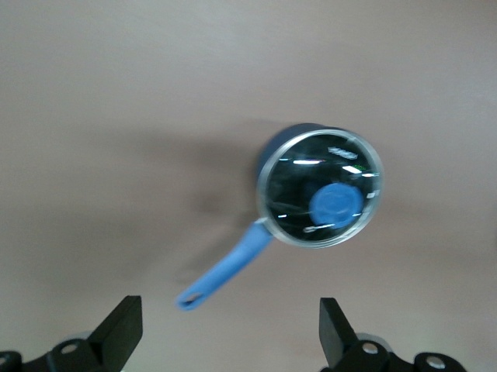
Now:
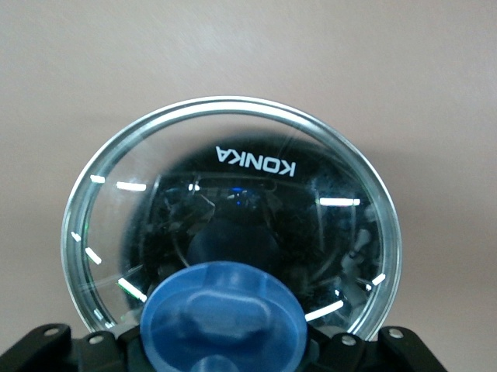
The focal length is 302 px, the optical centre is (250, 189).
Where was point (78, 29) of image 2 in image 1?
[230, 54]
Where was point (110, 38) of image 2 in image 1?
[246, 62]
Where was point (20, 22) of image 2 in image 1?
[201, 47]
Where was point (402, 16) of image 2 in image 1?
[388, 73]
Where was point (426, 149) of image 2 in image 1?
[390, 140]
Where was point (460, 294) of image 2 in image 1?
[396, 221]
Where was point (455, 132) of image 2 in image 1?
[405, 133]
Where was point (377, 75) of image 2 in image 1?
[373, 100]
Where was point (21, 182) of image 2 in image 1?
[176, 133]
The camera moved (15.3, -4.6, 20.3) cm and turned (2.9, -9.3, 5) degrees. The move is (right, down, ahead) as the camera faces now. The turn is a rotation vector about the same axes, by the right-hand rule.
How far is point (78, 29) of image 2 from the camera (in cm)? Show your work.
Same point in image 1: (230, 54)
Lens distortion: small
With the camera's turn undone = (230, 54) rotated by (-2.9, 9.3, -5) degrees = (268, 72)
Disparity in x = 268 − 78 = 190 px
Pixels from centre = 268 − 250 = 18 px
Depth = (focal length × move right − pixels from centre × move ahead) ÷ disparity = (302 × 15.3 − 18 × 20.3) ÷ 190 = (4620.6 − 365.4) ÷ 190 = 4255.2 ÷ 190 = 22.4 cm
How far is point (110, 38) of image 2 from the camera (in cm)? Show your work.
Same point in image 1: (246, 62)
Lens distortion: small
With the camera's turn undone = (246, 62) rotated by (-2.9, 9.3, -5) degrees = (285, 77)
Disparity in x = 285 − 110 = 175 px
Pixels from centre = 285 − 250 = 35 px
Depth = (focal length × move right − pixels from centre × move ahead) ÷ disparity = (302 × 15.3 − 35 × 20.3) ÷ 175 = (4620.6 − 710.5) ÷ 175 = 3910.1 ÷ 175 = 22.3 cm
